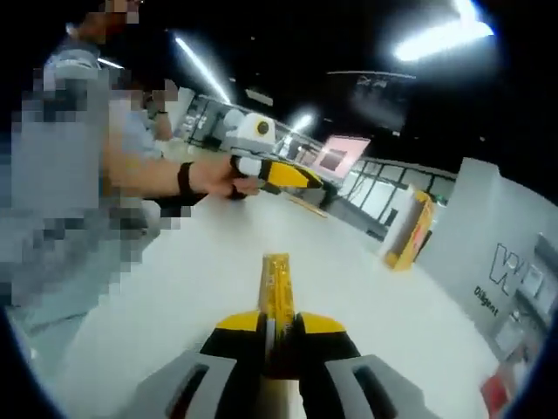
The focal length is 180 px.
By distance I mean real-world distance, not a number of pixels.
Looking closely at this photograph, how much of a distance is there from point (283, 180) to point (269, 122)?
0.125 m

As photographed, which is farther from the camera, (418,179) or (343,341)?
(418,179)

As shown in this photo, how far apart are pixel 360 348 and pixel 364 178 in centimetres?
541.2

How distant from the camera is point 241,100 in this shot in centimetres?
430.9

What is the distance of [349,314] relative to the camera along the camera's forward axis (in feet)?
0.527

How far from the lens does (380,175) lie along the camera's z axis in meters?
4.369

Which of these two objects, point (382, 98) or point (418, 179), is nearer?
point (382, 98)

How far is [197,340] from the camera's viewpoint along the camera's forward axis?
76mm

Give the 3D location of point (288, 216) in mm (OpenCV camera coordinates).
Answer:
(15, -25, 410)

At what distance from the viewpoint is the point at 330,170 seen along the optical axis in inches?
31.80

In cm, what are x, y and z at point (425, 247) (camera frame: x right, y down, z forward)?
(216.6, 30.3, 209.4)

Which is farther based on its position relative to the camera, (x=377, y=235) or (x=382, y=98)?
(x=377, y=235)

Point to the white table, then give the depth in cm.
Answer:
(200,279), 12.1 cm

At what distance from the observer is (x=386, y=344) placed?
13.2cm

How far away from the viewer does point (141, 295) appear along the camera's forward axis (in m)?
0.078

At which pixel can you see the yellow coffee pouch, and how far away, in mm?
[277,291], 125 mm

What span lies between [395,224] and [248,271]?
45.7 cm

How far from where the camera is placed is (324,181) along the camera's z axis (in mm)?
686

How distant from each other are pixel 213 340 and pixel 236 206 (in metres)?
0.265
